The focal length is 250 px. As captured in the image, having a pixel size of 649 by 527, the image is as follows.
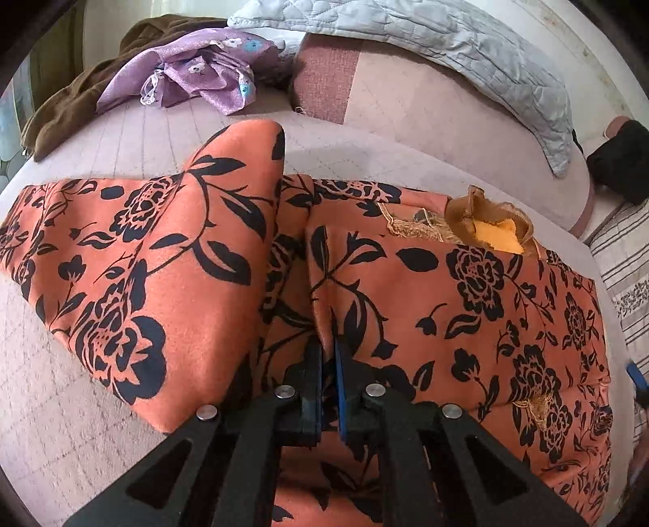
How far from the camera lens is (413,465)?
45 millimetres

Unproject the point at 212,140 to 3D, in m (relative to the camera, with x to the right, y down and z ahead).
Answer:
(-0.064, -0.077, 0.117)

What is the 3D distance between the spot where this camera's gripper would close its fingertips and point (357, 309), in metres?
0.024

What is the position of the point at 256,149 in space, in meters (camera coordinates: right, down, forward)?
(-0.036, -0.067, 0.118)

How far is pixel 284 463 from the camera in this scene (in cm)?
8.6

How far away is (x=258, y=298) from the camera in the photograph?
3.69 inches

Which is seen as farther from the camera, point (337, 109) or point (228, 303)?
point (337, 109)

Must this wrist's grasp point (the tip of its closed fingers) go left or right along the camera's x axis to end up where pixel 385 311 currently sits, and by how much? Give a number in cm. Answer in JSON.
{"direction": "right", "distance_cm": 3.4}

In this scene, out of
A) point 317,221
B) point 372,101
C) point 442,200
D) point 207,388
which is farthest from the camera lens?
point 372,101

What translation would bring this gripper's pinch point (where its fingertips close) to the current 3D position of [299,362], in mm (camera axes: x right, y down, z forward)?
(-11, 4, -26)

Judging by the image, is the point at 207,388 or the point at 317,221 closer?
the point at 207,388

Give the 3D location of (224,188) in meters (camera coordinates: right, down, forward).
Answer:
(-0.044, -0.039, 0.100)

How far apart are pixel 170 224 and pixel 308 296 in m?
0.077

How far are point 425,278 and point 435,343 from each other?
4.2 cm

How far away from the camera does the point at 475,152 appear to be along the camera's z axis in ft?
1.125

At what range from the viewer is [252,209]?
0.101m

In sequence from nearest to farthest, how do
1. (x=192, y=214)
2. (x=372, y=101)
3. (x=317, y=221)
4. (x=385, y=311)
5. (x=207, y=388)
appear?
(x=207, y=388) → (x=192, y=214) → (x=385, y=311) → (x=317, y=221) → (x=372, y=101)

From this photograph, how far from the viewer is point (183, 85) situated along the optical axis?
0.719 feet

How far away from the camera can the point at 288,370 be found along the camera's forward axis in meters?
0.100

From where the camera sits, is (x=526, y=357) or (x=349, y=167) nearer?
(x=526, y=357)

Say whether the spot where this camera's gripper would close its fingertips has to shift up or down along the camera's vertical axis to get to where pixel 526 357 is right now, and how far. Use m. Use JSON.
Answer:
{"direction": "down", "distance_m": 0.028}

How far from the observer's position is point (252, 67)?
24.7 cm

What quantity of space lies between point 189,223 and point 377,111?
36.8 centimetres

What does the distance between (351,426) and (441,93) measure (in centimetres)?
43.7

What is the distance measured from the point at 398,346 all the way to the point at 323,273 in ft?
0.188

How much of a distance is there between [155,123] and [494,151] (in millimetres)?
546

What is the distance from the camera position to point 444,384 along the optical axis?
0.116 metres
